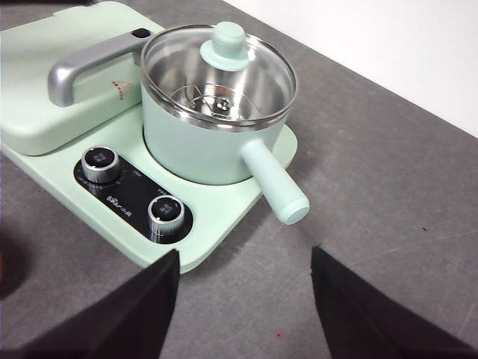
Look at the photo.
Operator: If this photo were placed immediately to the right of another photo, would the handle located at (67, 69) be closer to the join than to this photo's outer edge?
Robot: yes
Operator: If the photo is rotated 180 degrees, on which side of the handle does the lid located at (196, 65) appear, right or left?
Robot: left
